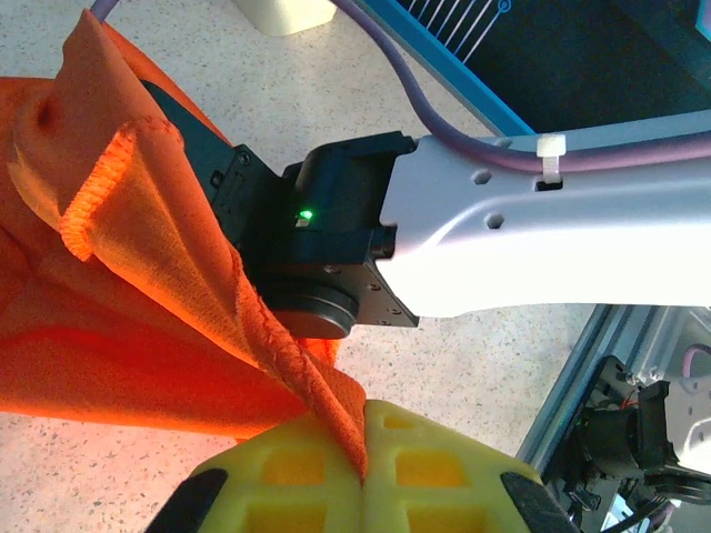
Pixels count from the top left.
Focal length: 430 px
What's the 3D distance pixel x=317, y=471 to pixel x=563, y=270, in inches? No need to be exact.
4 inches
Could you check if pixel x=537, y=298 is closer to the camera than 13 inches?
Yep
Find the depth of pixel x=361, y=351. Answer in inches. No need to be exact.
16 inches
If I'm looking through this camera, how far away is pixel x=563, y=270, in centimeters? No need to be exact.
14 centimeters
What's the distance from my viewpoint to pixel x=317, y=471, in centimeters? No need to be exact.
7 centimeters
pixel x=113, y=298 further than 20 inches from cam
Nope
